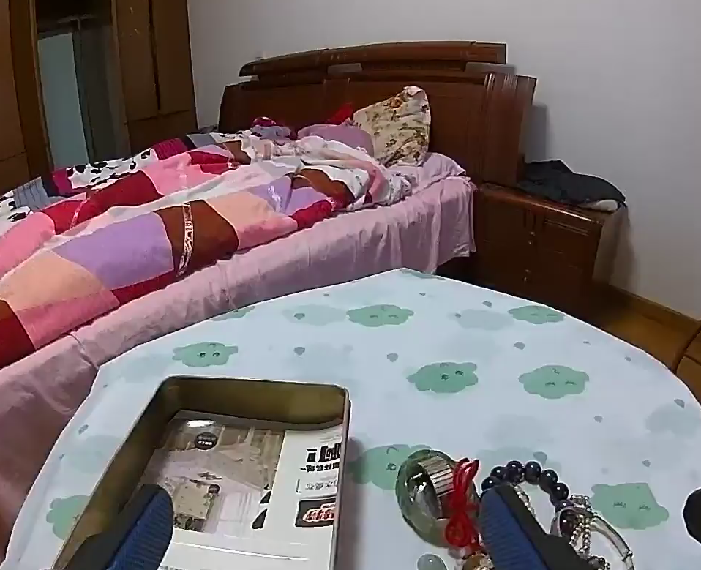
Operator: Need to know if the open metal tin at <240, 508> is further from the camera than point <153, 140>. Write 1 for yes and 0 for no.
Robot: 0
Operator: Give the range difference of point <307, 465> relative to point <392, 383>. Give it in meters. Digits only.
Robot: -0.089
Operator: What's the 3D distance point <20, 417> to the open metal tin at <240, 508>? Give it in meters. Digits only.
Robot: 0.669
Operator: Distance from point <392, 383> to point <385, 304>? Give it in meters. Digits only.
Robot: 0.135
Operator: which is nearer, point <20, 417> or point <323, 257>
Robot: point <20, 417>
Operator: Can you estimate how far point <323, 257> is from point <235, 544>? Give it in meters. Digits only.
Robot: 0.993
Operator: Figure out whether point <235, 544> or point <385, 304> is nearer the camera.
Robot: point <235, 544>
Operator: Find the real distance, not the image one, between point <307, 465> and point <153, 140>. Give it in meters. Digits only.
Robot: 3.455
